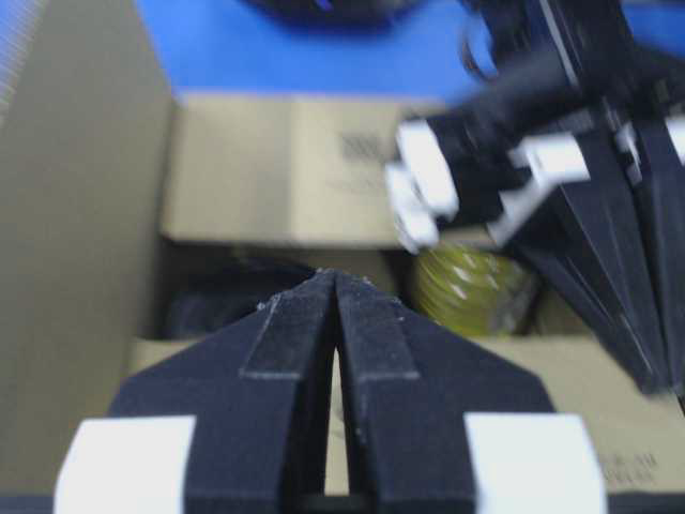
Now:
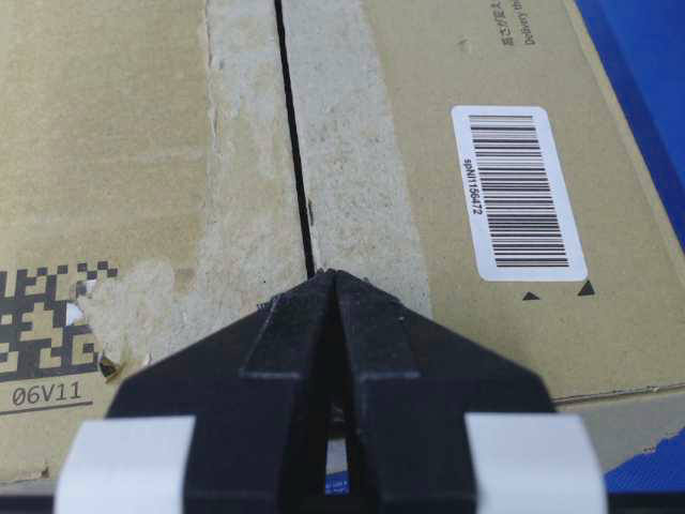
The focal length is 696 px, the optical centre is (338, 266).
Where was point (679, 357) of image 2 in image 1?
out of view
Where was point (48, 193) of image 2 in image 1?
hidden
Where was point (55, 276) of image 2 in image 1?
hidden
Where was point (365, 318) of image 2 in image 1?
on the gripper
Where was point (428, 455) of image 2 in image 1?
on the gripper
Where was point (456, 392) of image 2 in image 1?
on the gripper
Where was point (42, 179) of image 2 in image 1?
hidden
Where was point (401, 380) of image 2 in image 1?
on the gripper
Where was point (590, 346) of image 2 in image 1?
out of view
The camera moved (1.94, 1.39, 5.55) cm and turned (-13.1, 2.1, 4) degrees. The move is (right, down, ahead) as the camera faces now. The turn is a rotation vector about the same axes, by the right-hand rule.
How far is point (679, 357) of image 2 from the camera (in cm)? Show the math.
Match in image 1: out of view, so can't triangulate
Depth by eye ~ 14.4 cm
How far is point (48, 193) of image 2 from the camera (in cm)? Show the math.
Match in image 1: hidden, so can't triangulate
Depth by eye ~ 15.5 cm
